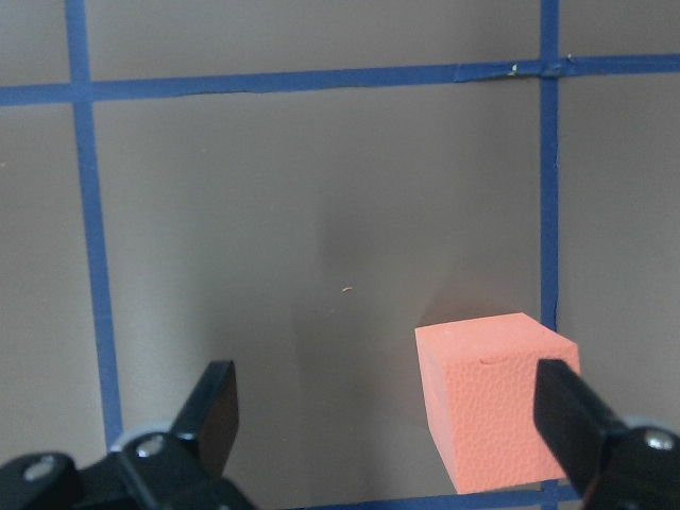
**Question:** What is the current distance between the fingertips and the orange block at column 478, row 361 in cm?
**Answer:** around 6.6 cm

